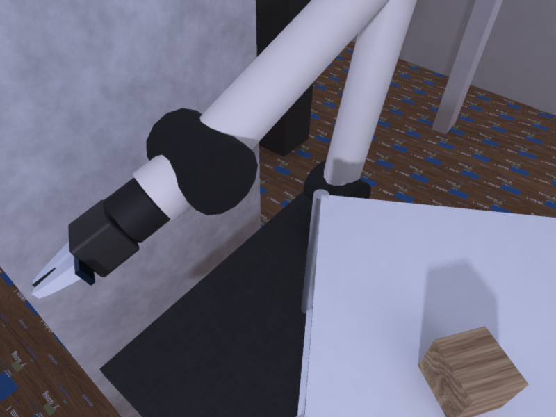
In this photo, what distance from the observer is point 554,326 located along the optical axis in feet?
1.104

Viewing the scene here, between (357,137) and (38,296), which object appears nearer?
(38,296)

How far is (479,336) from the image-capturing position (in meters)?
0.279

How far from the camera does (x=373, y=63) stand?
21.77 inches

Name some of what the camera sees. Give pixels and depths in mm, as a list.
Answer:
- cube [470, 373]: 258 mm

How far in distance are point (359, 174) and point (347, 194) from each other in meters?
0.049

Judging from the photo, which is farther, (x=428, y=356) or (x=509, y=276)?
(x=509, y=276)

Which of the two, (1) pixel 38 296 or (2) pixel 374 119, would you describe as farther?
(2) pixel 374 119

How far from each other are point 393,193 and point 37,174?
6.102 ft

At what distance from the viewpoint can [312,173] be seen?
2.358 ft

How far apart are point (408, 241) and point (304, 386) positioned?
0.944 feet

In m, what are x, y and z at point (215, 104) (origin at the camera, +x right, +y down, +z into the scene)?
(-0.072, -0.120, 0.417)

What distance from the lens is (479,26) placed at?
2118mm

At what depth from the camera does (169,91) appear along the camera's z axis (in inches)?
26.43

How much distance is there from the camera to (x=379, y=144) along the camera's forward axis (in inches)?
97.60

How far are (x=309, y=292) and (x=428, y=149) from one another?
214.7cm

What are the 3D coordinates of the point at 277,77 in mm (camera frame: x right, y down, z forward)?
(0, -150, 415)

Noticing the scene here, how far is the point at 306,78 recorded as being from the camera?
1.423 feet
